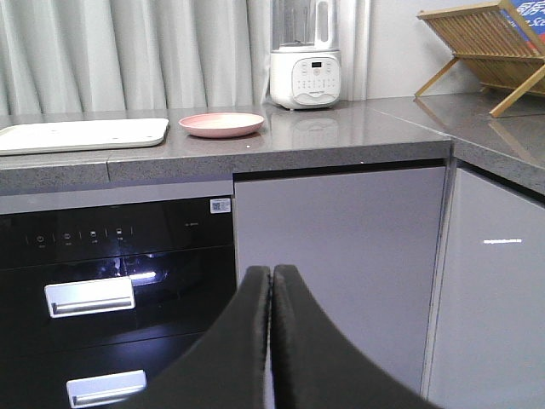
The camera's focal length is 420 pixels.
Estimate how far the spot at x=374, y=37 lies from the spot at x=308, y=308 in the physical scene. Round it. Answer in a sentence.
The spot at x=308, y=308 and the spot at x=374, y=37 sit about 146cm from each other.
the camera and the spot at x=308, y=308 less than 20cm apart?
Yes.
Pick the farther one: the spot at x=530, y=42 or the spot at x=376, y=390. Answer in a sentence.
Ranking the spot at x=530, y=42 and the spot at x=376, y=390 by depth, the farther comes out as the spot at x=530, y=42.
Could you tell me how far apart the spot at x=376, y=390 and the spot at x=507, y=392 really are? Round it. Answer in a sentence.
Going straight from the spot at x=376, y=390 to the spot at x=507, y=392 covers 90cm.
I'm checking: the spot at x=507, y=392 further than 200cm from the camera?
No.
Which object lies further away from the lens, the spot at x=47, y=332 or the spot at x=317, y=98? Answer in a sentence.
Of the pair the spot at x=47, y=332 and the spot at x=317, y=98, the one farther out is the spot at x=317, y=98.
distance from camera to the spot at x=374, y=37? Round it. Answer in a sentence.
From the viewpoint of this photo, the spot at x=374, y=37 is 141cm away.
